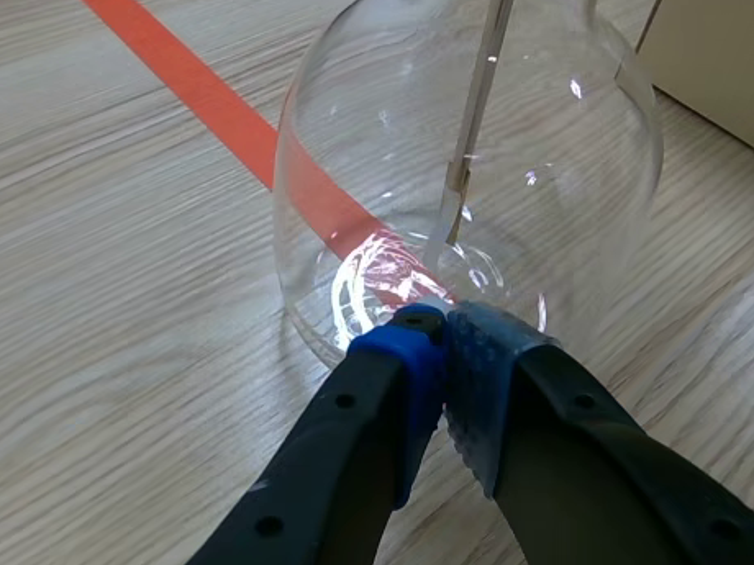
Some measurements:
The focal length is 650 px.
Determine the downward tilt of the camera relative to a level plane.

52°

